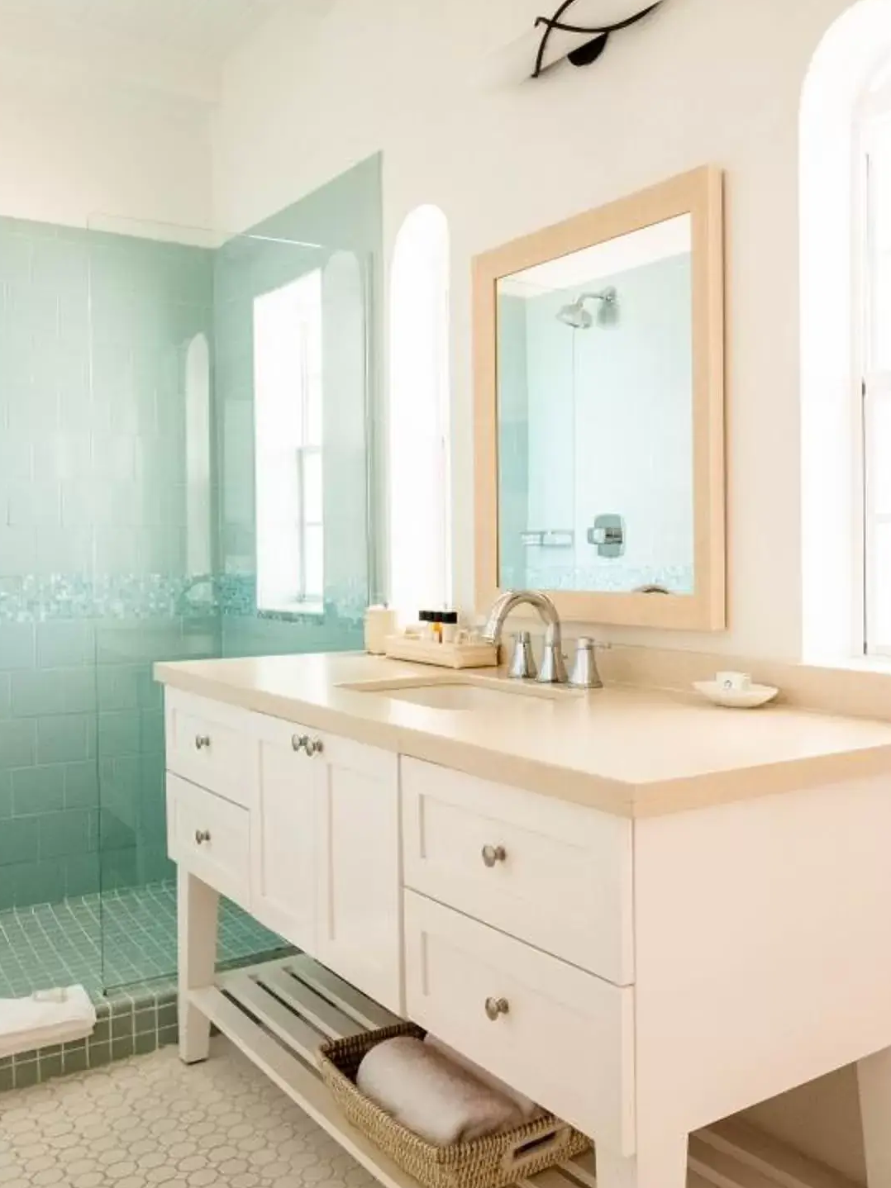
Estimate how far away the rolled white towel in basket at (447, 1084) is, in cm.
189.8
